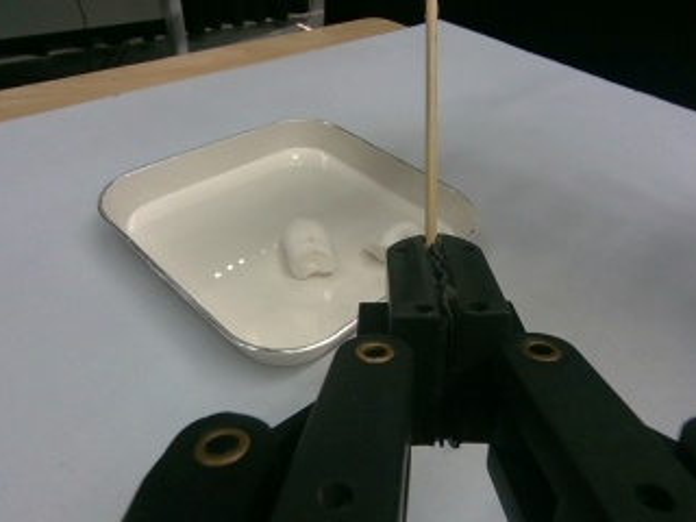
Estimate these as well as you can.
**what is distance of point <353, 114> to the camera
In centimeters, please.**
Around 36.4 centimeters

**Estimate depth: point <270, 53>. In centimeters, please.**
Around 47.7 centimeters

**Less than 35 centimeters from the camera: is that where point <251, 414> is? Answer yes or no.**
Yes

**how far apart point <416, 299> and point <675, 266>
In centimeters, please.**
Around 24.7 centimeters

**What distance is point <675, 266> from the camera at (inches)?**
Around 10.1 inches

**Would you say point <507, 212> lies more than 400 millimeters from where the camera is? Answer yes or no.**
No

